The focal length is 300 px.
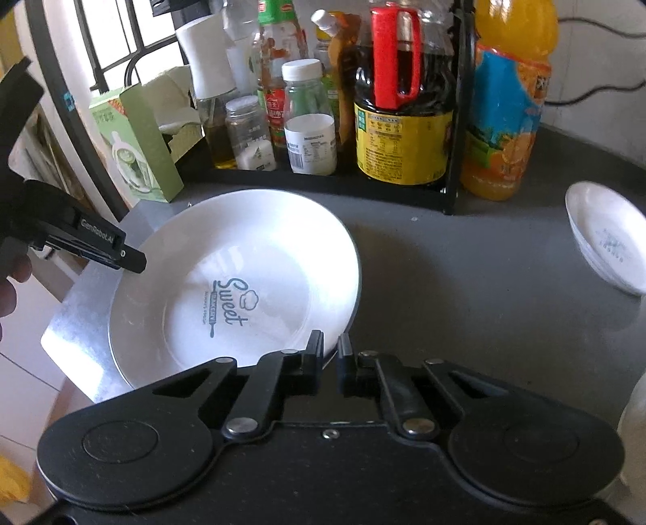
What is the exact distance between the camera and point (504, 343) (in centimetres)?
20.0

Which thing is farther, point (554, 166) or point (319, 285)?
point (554, 166)

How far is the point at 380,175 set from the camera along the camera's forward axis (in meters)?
0.288

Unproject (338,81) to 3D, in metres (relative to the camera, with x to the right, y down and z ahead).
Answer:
(0.008, -0.188, 0.270)

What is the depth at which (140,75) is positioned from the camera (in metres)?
0.568

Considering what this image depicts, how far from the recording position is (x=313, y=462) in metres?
0.045

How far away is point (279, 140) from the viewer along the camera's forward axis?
333mm

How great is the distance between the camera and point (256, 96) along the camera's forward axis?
29.5 cm

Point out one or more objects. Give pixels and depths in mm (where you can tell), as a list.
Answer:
- small white bowl [606,238]
- white plate [226,283]: 216 mm
- grey worktop [464,291]: 233 mm

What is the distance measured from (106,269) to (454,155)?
0.400 meters

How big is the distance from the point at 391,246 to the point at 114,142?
1.201ft

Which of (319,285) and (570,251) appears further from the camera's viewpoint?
(570,251)

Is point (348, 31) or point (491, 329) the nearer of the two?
point (491, 329)

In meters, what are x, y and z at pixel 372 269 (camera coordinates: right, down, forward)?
(0.036, 0.006, 0.256)

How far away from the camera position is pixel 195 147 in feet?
1.358

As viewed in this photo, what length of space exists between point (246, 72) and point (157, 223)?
21.6 centimetres

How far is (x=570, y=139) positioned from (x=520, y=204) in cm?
20.9

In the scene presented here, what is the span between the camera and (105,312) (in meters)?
0.249
